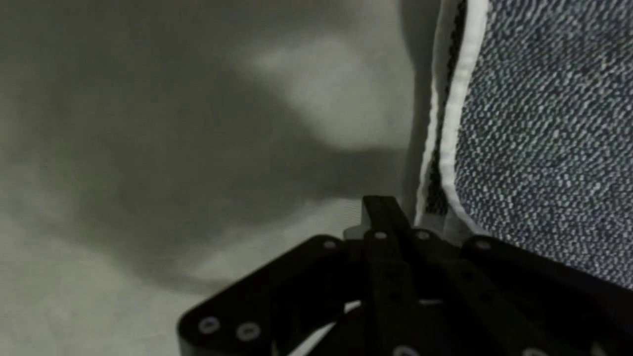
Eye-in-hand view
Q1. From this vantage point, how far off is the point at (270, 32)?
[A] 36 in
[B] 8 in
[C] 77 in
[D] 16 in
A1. B

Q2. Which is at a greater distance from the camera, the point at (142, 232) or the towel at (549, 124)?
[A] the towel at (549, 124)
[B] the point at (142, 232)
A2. B

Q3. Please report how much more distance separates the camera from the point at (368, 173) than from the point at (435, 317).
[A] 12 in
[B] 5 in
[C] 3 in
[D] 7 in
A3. B

